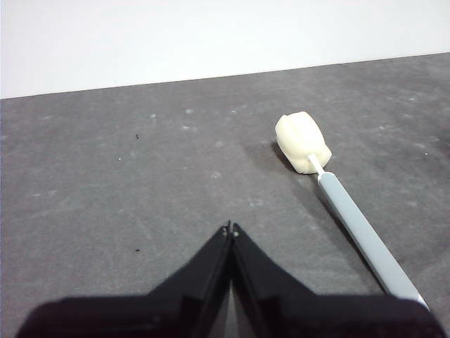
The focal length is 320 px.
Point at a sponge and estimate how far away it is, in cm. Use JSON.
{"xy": [300, 140], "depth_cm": 37.8}
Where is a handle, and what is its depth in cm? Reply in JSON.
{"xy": [388, 270], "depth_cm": 24.8}
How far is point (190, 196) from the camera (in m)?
0.361
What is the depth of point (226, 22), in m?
0.685
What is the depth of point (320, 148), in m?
0.378
